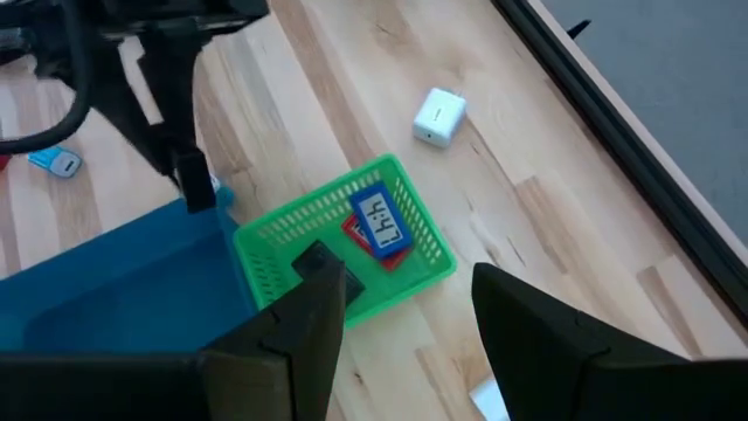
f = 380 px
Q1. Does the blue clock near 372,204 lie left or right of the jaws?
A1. Left, judging by the image.

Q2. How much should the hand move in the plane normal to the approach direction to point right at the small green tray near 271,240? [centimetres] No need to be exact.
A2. The alignment correction needed for the small green tray near 271,240 in the gripper's frame is 11 cm to the left and 9 cm down.

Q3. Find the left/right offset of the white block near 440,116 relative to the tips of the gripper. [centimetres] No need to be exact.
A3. Roughly 5 cm to the right for the white block near 440,116.

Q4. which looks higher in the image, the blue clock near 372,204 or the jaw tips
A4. In the image, the blue clock near 372,204 appears higher than the jaw tips.

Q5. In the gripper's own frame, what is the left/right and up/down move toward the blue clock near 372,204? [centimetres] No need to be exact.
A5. In the gripper's frame, pointing the fingers straight at the blue clock near 372,204 calls for a shift of 1 cm to the left and 6 cm down.

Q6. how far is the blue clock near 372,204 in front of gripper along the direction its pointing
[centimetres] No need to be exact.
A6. About 22 cm.

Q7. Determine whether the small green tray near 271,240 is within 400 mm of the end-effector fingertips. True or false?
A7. True.

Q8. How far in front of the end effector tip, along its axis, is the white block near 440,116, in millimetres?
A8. The white block near 440,116 is 276 mm ahead.

